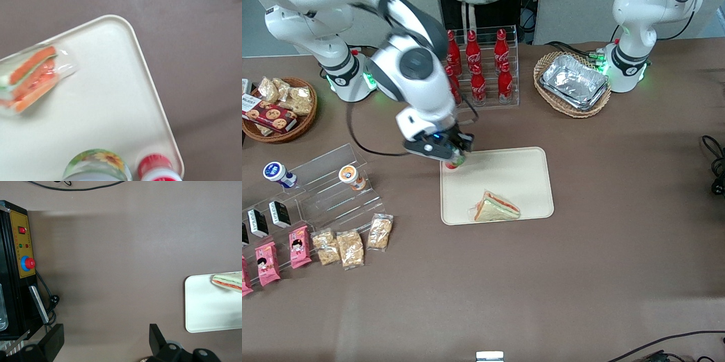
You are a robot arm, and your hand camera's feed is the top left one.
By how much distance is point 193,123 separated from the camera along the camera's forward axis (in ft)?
1.300

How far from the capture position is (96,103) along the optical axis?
1.291 ft

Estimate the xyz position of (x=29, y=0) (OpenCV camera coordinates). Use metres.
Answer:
(-0.129, -0.126, 0.387)

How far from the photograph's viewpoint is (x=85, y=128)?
1.300ft

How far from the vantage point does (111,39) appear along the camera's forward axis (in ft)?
1.269

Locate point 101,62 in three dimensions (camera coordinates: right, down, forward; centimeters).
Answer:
(-2.8, -3.9, 38.9)

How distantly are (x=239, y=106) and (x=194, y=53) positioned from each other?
4.06 inches

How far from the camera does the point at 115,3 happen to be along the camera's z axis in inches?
15.19

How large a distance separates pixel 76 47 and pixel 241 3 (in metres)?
0.236

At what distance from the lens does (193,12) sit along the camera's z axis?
0.385 m

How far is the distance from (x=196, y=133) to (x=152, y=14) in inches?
7.23

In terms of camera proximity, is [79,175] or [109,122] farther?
[109,122]

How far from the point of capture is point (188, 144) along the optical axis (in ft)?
1.308

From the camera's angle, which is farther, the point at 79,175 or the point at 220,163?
the point at 220,163

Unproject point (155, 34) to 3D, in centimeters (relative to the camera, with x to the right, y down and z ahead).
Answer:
(4.8, -7.8, 38.8)

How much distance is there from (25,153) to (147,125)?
7.48 inches

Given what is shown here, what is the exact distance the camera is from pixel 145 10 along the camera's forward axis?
1.266ft

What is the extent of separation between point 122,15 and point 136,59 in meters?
0.064

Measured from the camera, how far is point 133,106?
0.393 m

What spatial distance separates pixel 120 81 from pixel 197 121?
0.128 m
